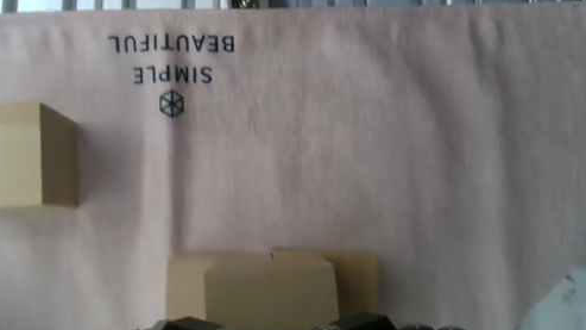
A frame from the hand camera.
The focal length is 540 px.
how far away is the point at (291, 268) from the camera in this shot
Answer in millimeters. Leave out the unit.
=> 242
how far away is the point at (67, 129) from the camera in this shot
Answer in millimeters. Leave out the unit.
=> 339
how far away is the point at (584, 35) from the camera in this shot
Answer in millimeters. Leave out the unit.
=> 382
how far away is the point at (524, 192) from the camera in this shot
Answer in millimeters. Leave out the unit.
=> 370
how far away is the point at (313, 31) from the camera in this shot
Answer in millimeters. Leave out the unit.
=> 370
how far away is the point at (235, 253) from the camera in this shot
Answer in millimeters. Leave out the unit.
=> 345
